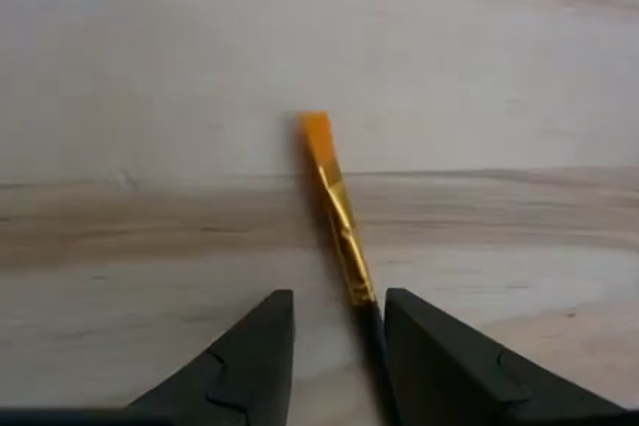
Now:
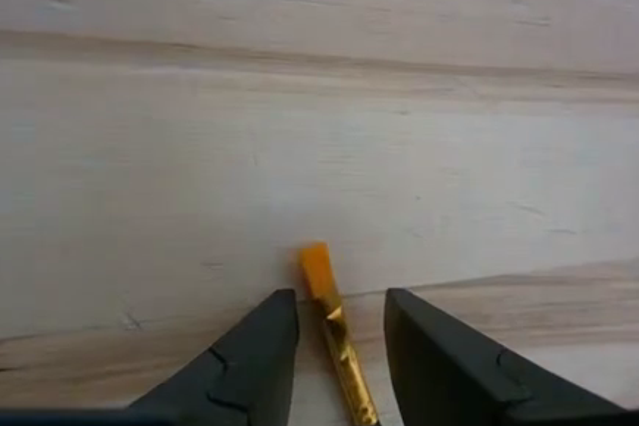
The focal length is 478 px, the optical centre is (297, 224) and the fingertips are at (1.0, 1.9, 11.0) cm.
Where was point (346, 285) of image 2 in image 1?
[345, 161]
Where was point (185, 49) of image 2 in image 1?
out of view
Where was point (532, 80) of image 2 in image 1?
out of view
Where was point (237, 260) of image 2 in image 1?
[237, 123]
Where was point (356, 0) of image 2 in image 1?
out of view
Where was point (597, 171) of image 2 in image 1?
[589, 75]
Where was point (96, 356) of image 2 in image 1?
[90, 212]
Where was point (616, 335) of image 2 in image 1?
[597, 240]
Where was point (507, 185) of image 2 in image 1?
[501, 79]
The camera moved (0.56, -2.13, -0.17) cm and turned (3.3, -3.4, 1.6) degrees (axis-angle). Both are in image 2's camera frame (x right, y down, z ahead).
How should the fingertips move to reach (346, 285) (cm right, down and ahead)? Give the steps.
In image 1: (345, 161)
Lens distortion: small
Without the rotation = (345, 161) rotated by (-3.3, 3.4, -1.6) degrees = (372, 187)
Disparity in y = 187 - 285 = -98 px
Pixels from centre = 187 - 224 = -37 px
Depth = (focal length × move down - pixels from centre × move ahead) / disparity = (478 × (-2.13) - (-37) × (-0.17)) / (-98) = (-1018.14 - 6.29) / (-98) = -1024.43 / (-98) = 10.5 cm
Right of the camera = (x - centre x) × depth / focal length = (346 - 297) × 10.5 / 478 = 1.1 cm
Down from the camera = (y - centre y) × depth / focal length = (285 - 224) × 10.5 / 478 = 1.3 cm
From the fingertips = (right, down, depth) - fingertips = (1.1, 1.3, 10.5) - (1.0, 1.9, 11.0) = (0.1, -0.6, -0.5) cm
If I closed now, would that point be between the fingertips? yes
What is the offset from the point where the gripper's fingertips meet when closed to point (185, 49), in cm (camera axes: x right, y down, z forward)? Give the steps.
In image 1: out of view, so can't triangulate
Depth by eye ≈ 9.3 cm
Right of the camera = (x - centre x) × depth / focal length = (185 - 297) × 9.3 / 478 = -2.2 cm
Down from the camera = (y - centre y) × depth / focal length = (49 - 224) × 9.3 / 478 = -3.4 cm
From the fingertips = (right, down, depth) - fingertips = (-2.2, -3.4, 9.3) - (1.0, 1.9, 11.0) = (-3.2, -5.3, -1.7) cm
If I closed now, would that point be between the fingertips? no
